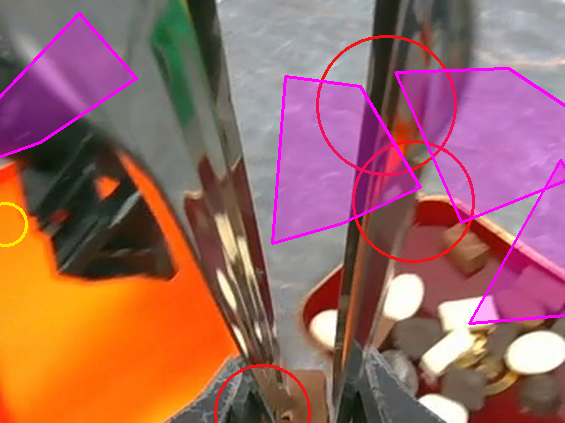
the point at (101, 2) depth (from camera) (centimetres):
6.3
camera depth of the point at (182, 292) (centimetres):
51.5
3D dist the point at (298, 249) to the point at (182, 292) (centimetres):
10.0
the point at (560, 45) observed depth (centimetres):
62.5
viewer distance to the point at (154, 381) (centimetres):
47.1
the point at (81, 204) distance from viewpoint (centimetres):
36.1
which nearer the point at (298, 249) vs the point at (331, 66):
point at (298, 249)
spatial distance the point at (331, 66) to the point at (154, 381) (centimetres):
35.3
